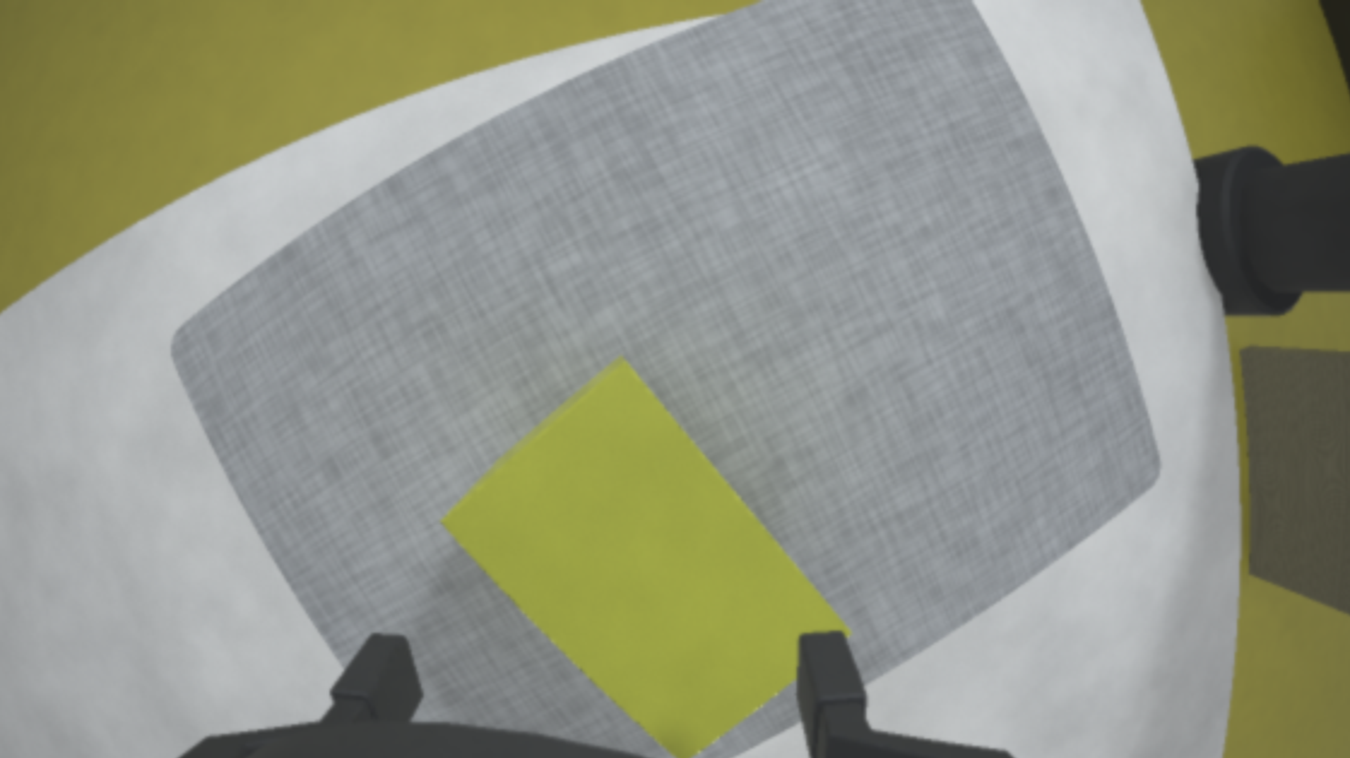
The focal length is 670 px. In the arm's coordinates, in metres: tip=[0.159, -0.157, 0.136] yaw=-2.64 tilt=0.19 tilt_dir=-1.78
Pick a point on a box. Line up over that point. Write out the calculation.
Box: pixel (641, 564)
Where the gripper would land: (600, 593)
Gap right in the picture ≈ 0.010 m
Gap up in the picture ≈ 0.007 m
Picture right, in the arm's axes = (cos(yaw), sin(yaw)) = (cos(-2.64), sin(-2.64)) = (-0.877, -0.481)
Picture up, in the arm's axes = (-sin(yaw), cos(yaw)) = (0.481, -0.877)
Move = gap right × picture right + gap up × picture up = 0.010 × (-0.877, -0.481) + 0.007 × (0.481, -0.877) = (-0.005, -0.011) m
Target = tip + move = (0.159, -0.157) + (-0.005, -0.011) = (0.154, -0.168) m
Distance to move = √((-0.005)² + (-0.011)²) = 0.012 m
Lined up before the move (within 0.02 m)? 0.012 < 0.02, so yes
